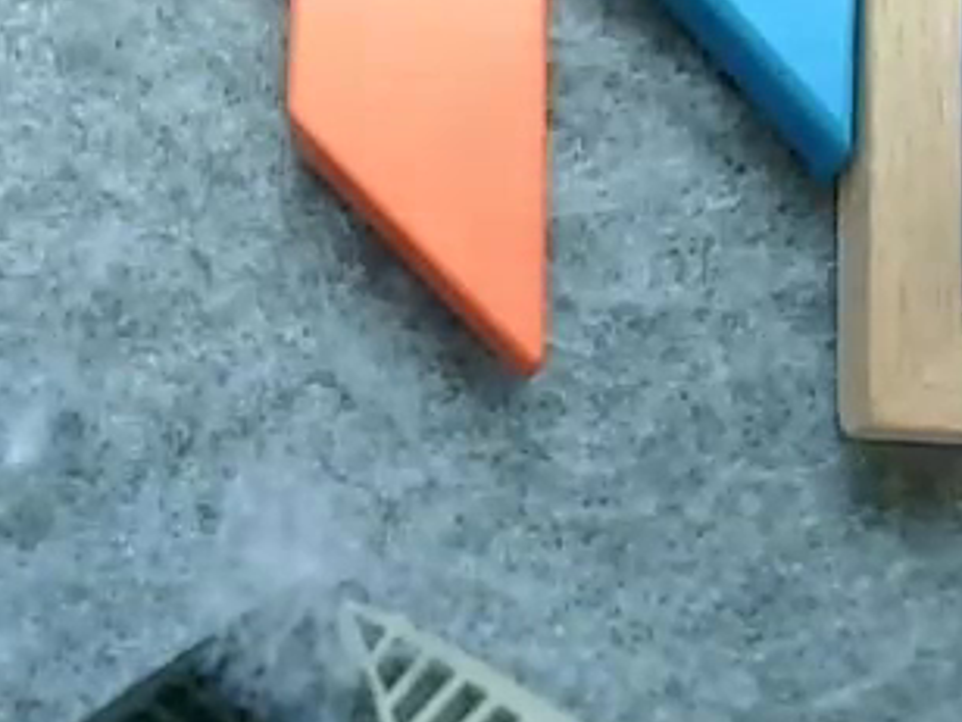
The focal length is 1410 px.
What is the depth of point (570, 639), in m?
0.137
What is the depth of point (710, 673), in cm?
13.7
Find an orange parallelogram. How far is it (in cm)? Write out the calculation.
Location: (416, 10)
Opposite edges: (285, 17), (547, 19)
Apparent size = √((547 − 285)² + (19 − 17)²) = 262 px
True size ≈ 2.5 cm
Distance = focal length × true size ÷ apparent size = 1410 × 2.5 ÷ 262 = 13.5 cm
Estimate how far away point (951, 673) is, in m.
0.138
